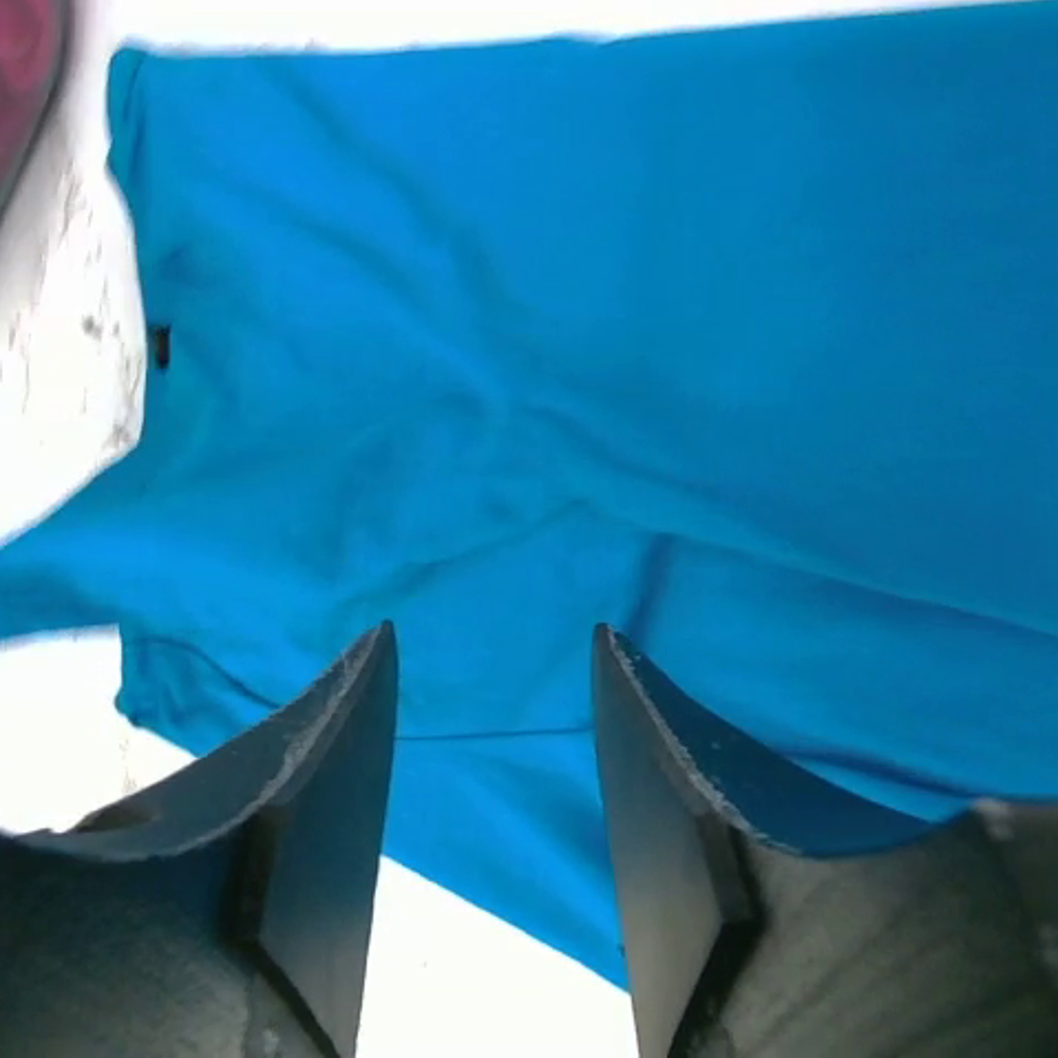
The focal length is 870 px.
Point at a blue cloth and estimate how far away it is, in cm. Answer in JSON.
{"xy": [780, 352], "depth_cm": 19.5}
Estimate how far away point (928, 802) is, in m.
0.184
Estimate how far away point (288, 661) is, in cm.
29.8
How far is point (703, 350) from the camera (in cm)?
20.5
